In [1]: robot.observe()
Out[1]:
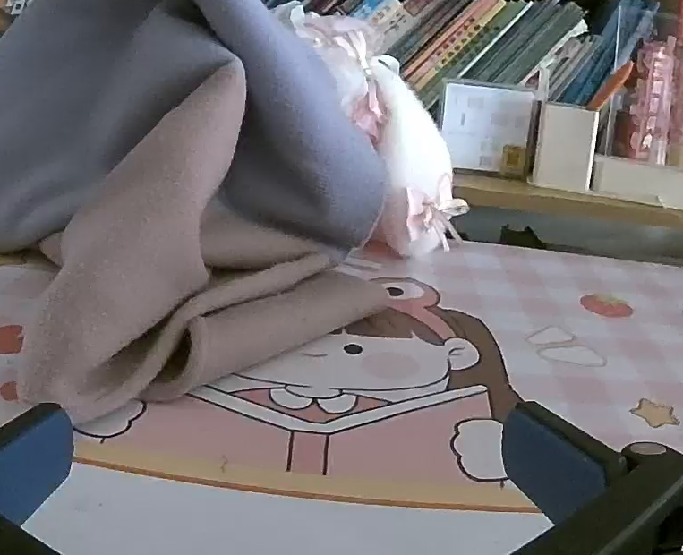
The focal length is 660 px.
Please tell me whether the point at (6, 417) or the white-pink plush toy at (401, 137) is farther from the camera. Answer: white-pink plush toy at (401, 137)
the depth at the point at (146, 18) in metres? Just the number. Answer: 0.38
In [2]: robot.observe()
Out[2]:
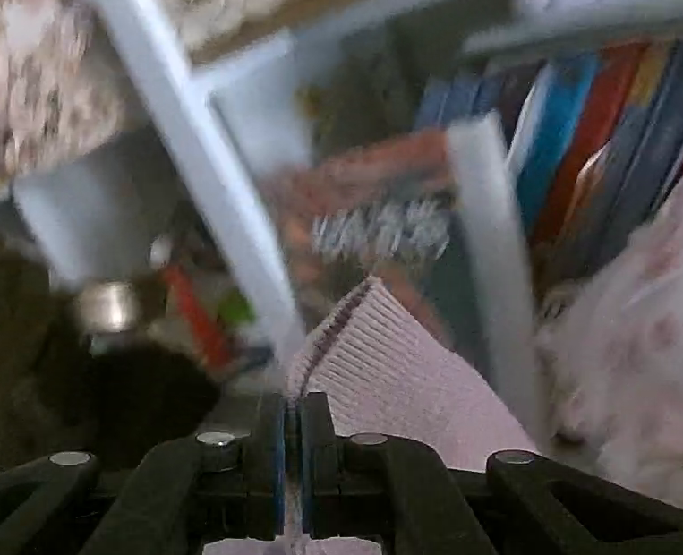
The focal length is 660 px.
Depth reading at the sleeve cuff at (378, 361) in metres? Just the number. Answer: 0.16
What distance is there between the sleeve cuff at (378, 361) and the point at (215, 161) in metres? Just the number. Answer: 0.34
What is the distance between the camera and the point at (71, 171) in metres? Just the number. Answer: 0.83
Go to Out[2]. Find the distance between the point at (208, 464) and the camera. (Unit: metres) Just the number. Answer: 0.09
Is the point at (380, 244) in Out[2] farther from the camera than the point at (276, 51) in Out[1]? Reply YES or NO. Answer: YES
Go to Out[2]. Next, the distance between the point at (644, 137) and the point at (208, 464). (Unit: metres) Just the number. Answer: 0.38
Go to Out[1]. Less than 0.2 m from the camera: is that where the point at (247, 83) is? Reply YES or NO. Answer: NO
